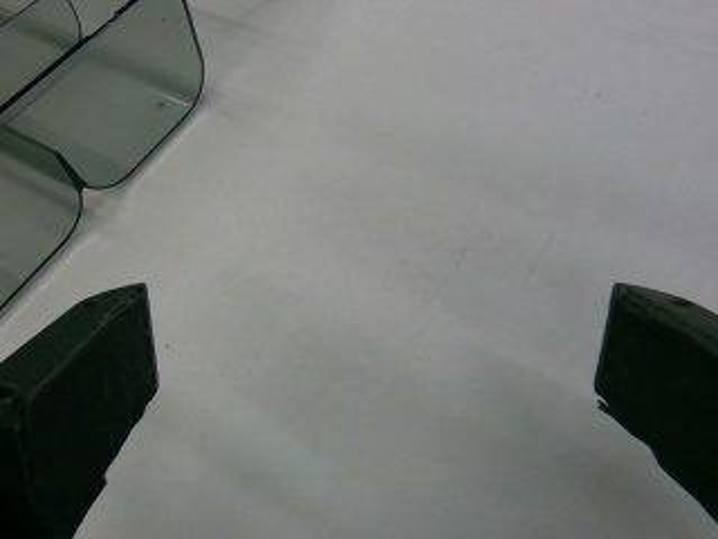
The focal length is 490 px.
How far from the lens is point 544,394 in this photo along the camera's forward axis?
0.119 metres

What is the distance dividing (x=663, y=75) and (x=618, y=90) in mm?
18

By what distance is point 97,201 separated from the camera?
15.0 centimetres

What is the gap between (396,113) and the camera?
0.545 feet

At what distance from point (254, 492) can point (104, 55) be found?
0.124 meters

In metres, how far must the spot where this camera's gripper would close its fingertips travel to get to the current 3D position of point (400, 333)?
0.019

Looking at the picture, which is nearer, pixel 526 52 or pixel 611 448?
pixel 611 448

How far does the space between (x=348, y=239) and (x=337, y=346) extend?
33 millimetres

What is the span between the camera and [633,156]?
0.154 m

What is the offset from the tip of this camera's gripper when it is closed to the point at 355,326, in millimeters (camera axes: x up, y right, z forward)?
(-9, -3, 16)

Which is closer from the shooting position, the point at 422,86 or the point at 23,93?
the point at 23,93

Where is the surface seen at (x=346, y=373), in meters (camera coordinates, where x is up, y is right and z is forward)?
(-0.026, -0.003, 0.122)

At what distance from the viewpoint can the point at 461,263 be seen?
0.137 meters

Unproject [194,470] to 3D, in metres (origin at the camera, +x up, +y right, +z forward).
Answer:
(-0.047, -0.038, 0.111)

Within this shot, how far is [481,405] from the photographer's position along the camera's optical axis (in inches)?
4.63

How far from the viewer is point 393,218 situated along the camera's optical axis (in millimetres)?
145

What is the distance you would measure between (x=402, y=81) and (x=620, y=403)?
128 mm

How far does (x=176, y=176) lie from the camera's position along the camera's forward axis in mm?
155

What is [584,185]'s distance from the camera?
0.149 metres

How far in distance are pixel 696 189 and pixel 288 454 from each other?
13.7 cm

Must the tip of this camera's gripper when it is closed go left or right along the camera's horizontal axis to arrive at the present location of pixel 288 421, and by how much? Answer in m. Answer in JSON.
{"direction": "left", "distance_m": 0.019}

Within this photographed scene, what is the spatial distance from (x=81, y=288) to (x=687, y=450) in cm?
14.4

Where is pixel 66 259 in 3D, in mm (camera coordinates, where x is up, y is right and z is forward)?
(3, -87, 140)

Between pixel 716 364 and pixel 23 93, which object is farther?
pixel 23 93

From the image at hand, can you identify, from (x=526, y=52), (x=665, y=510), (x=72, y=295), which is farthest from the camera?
(x=526, y=52)

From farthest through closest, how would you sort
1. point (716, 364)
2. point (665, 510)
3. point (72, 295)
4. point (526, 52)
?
1. point (526, 52)
2. point (72, 295)
3. point (665, 510)
4. point (716, 364)

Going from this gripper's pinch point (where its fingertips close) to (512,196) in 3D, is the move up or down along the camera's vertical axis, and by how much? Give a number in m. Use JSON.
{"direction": "up", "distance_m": 0.028}
